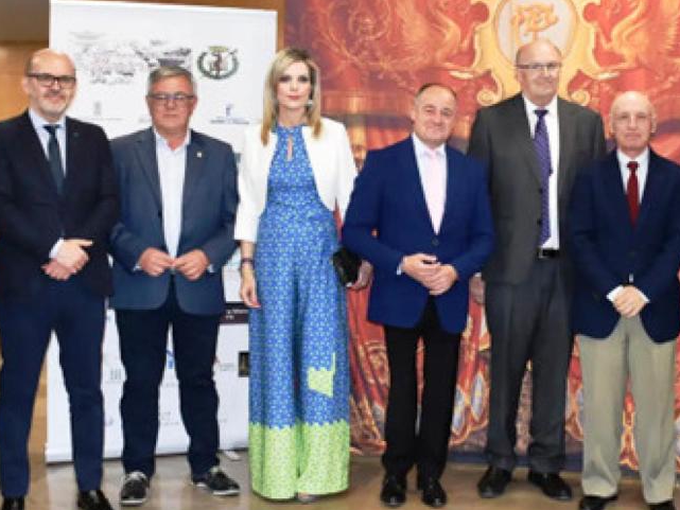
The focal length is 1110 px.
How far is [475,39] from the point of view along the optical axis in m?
4.96

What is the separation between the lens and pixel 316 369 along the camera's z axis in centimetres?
430

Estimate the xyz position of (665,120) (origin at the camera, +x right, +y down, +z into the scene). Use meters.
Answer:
(1.41, -0.58, 4.74)

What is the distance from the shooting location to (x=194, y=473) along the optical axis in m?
4.63

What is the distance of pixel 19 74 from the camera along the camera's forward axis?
15799 mm

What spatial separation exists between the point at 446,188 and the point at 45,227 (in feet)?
4.82

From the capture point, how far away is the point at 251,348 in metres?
4.43

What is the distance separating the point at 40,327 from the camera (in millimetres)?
3950

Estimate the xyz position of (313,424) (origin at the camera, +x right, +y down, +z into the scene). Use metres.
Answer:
(-0.10, 0.66, 4.32)

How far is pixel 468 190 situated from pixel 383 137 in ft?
3.24

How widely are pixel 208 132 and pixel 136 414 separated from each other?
1.42 meters

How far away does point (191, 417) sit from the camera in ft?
14.9

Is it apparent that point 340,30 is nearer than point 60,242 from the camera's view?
No

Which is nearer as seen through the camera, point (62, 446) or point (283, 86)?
point (283, 86)

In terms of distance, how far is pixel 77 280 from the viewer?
156 inches

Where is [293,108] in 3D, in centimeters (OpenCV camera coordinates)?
(-18, -56, 426)

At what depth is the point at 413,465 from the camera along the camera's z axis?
179 inches

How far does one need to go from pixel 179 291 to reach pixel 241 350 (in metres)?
1.04

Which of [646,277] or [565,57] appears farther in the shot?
[565,57]

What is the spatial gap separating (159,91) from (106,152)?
37cm

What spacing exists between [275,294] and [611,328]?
1.28m
